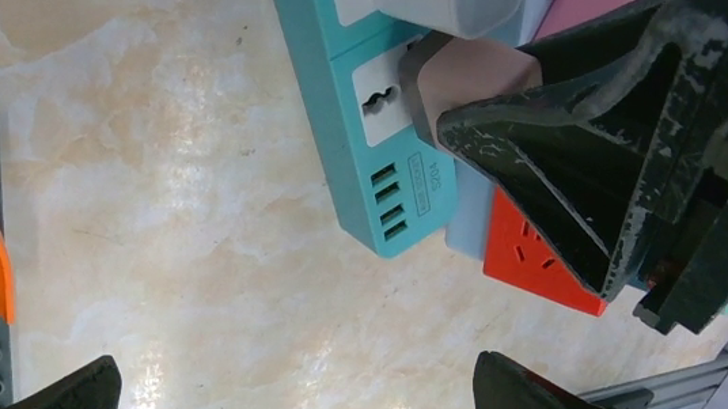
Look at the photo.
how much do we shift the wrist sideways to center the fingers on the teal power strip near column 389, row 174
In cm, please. right by 3.8
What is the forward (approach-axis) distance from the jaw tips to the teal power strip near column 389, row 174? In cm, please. 11.8
